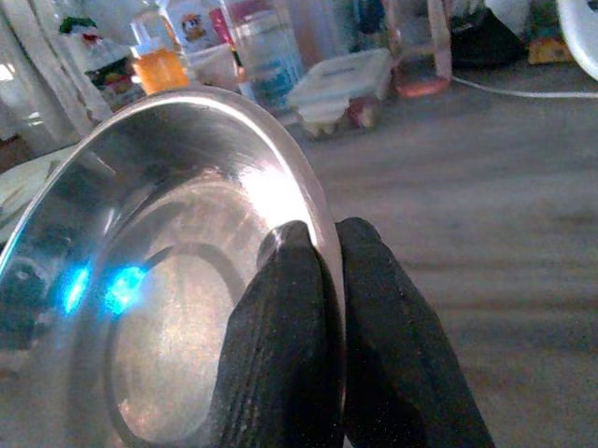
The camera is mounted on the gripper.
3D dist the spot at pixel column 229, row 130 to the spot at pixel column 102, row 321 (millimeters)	105
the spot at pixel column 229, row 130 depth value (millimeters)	117
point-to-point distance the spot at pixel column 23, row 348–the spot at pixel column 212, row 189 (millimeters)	100
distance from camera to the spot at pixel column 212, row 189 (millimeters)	147
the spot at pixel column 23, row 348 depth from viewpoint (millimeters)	152
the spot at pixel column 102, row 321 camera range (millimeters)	162
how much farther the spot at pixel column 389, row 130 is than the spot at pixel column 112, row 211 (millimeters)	240
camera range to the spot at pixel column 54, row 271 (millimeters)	161
